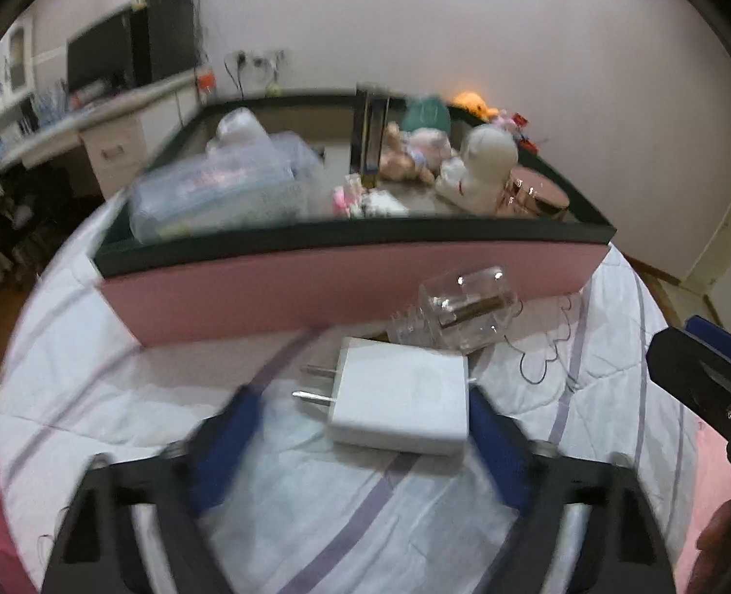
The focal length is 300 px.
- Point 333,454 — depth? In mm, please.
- It's about 100 millimetres away.
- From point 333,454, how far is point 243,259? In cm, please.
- The distance is about 7.7 centimetres.
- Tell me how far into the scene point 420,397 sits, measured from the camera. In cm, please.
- The depth is 10.0 centimetres.
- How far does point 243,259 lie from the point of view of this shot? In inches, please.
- 3.8 inches, roughly.
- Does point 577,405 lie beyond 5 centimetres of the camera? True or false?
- true
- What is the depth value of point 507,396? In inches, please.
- Looks like 4.9 inches.
